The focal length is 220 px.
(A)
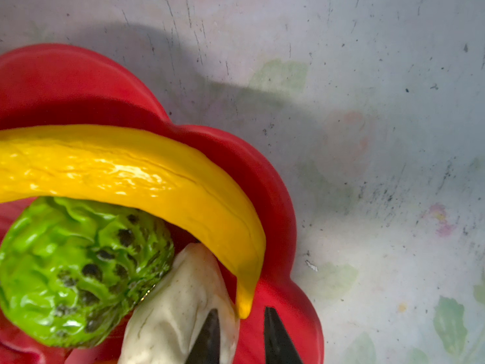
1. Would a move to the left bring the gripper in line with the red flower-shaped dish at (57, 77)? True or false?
True
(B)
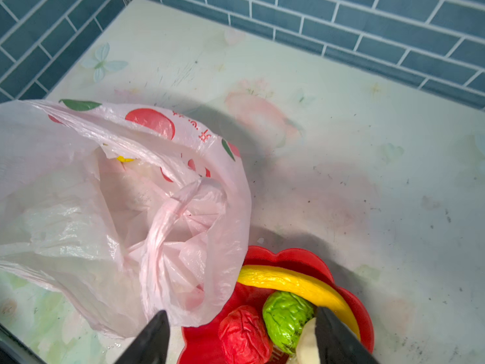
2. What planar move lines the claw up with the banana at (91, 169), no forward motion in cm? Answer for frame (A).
left: 5.2, up: 5.9
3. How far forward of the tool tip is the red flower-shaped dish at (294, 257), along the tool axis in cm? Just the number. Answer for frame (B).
18.2
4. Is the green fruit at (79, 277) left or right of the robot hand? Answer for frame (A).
left
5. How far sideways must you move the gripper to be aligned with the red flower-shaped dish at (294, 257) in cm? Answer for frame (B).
right: 8.1
